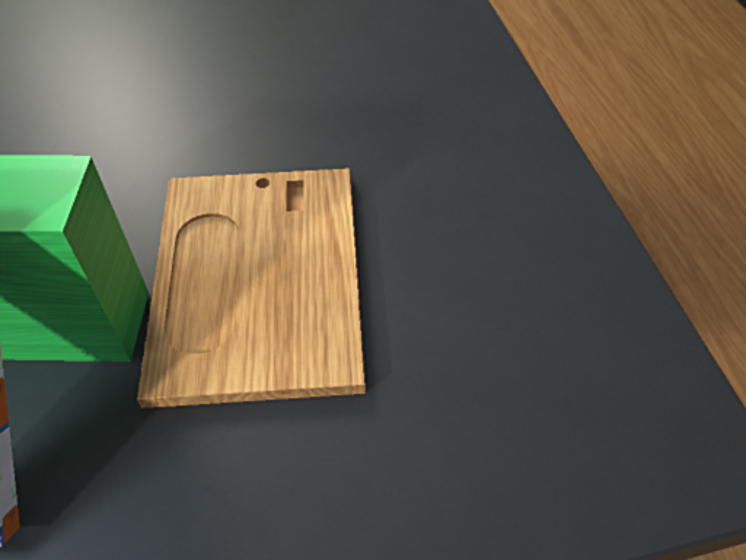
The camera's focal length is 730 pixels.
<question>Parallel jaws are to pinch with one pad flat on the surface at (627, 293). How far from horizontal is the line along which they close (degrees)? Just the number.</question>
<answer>90</answer>
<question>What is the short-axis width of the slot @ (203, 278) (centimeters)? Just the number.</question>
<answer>4.2</answer>
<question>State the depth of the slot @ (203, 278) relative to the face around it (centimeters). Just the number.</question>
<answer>0.3</answer>
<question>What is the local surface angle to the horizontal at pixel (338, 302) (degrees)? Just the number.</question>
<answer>0</answer>
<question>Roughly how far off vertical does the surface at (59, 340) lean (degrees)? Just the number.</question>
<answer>0</answer>
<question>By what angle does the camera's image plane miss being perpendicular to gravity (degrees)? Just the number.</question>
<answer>38</answer>
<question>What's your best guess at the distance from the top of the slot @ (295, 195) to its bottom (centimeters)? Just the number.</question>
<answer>0.7</answer>
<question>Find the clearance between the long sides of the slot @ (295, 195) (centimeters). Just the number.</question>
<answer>1.2</answer>
